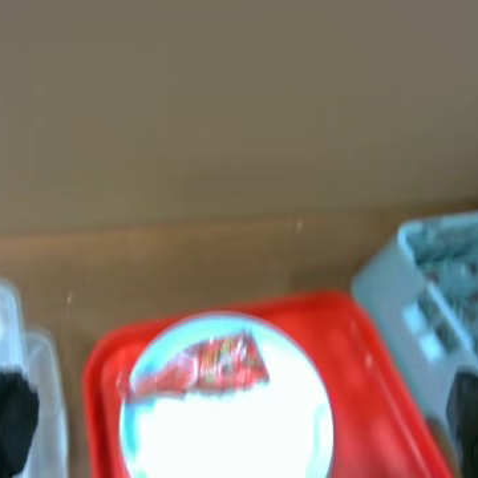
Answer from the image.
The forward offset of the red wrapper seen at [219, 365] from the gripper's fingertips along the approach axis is 0.242 m.
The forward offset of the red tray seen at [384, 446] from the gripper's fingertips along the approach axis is 0.207 m.
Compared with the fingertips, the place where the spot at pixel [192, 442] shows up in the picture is lower.
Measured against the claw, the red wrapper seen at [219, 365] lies left.
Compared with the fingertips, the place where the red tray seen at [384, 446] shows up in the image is lower.
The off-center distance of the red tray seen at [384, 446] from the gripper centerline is 0.135 m right.
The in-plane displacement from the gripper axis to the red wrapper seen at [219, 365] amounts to 0.021 m left and 0.213 m down.
